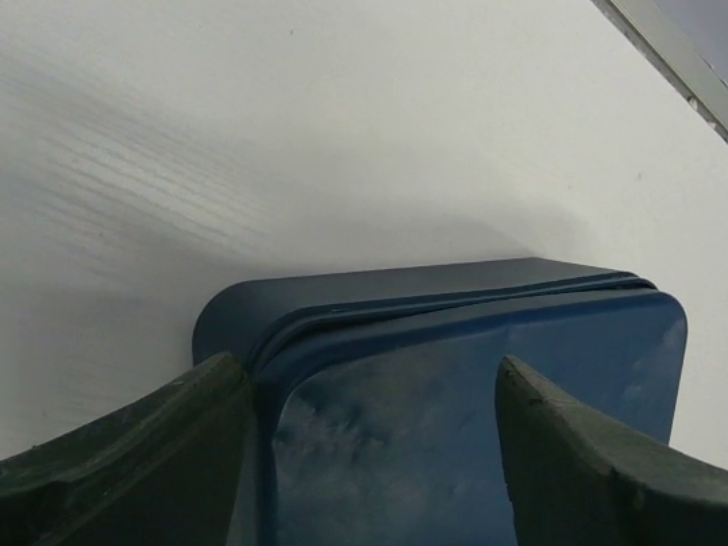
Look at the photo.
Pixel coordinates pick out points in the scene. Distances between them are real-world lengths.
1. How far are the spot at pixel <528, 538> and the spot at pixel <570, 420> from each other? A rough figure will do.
Around 1 inch, point to point.
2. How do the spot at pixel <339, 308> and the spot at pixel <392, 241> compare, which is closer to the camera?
That would be the spot at pixel <339, 308>.
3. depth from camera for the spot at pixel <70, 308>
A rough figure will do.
It's about 7 inches away.
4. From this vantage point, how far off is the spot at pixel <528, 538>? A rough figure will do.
The depth is 4 inches.
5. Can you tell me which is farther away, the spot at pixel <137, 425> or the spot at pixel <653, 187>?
Farther: the spot at pixel <653, 187>
